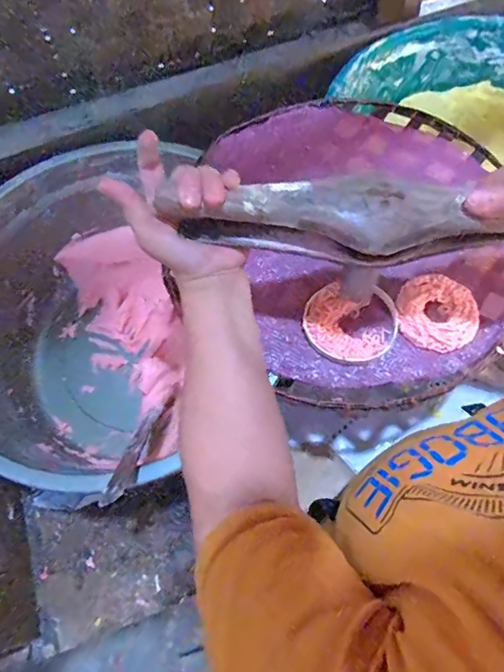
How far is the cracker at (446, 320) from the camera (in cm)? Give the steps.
Edges: (397, 313), (479, 313)
True size ≈ 7.9 cm
Size in pixels = 479 - 397 = 82 px
Focal length ≈ 460 px
Distance from the camera = focal length * true size / size in pixels = 460 * 7.9 / 82 = 44.3 cm
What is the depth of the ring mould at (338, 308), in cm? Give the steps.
Edges: (301, 323), (398, 322)
True size ≈ 9.3 cm
Size in pixels = sqrt((398 - 301)^2 + (323 - 322)^2) = 97 px
Distance from the camera = focal length * true size / size in pixels = 460 * 9.3 / 97 = 44.1 cm
